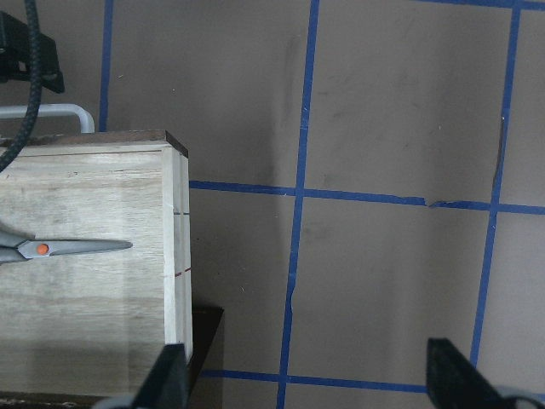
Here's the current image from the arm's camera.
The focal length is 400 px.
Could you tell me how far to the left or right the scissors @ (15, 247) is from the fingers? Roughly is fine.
Left 0.26 metres

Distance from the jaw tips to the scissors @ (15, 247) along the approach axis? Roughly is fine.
0.21 metres

